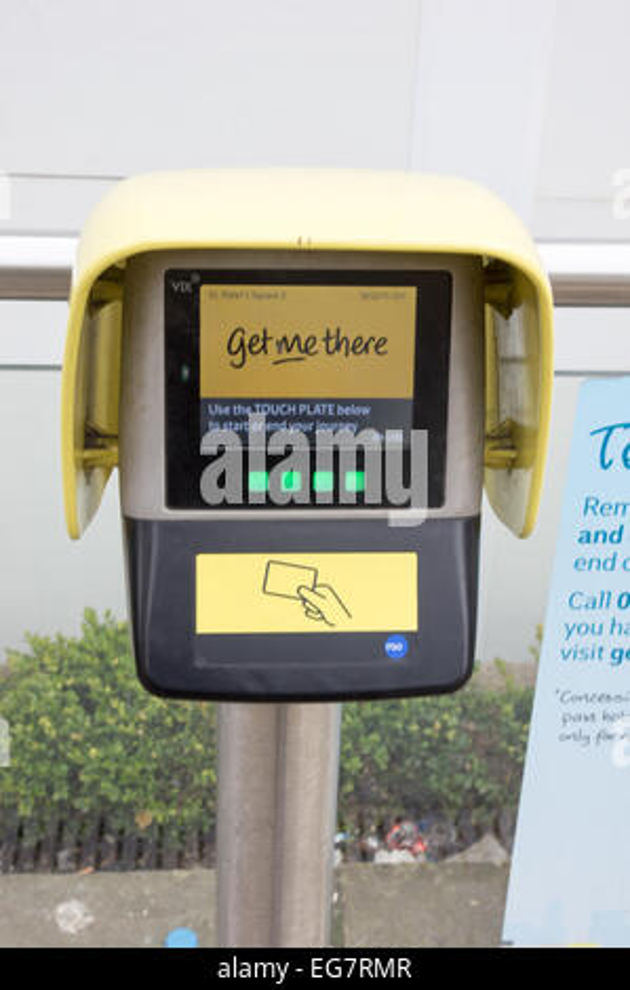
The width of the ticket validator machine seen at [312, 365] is 29 centimetres.
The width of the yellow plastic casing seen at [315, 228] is 28 centimetres.
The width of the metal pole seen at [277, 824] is 8 centimetres.
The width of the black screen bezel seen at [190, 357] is 17 centimetres.
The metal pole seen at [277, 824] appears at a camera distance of 127 centimetres.
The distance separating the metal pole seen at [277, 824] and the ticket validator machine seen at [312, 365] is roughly 39 centimetres.
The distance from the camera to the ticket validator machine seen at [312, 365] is 105 centimetres.
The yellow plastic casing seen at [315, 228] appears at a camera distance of 97 centimetres.
